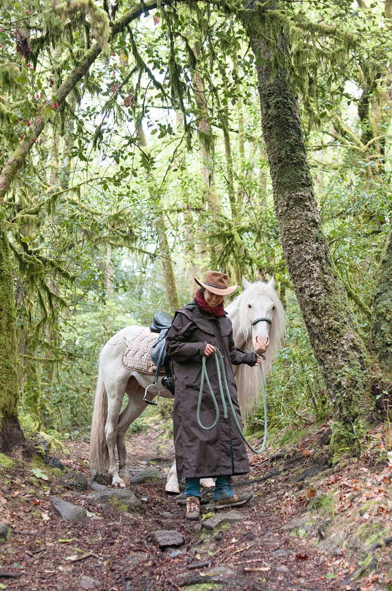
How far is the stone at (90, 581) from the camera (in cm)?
290.0
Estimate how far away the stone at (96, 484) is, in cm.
559.0
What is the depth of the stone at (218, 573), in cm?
296.5
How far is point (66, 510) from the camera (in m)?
4.195
